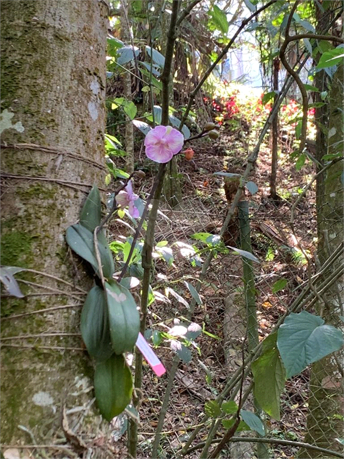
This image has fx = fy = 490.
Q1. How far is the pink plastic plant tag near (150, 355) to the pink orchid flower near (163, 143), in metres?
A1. 0.380 metres

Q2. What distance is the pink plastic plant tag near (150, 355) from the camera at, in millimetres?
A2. 866 millimetres

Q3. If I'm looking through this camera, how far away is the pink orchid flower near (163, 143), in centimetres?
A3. 87.4 centimetres

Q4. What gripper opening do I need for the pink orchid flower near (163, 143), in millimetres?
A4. 73 millimetres

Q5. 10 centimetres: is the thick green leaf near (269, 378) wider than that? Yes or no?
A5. no

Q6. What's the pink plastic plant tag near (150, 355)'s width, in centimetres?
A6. 1.9 centimetres

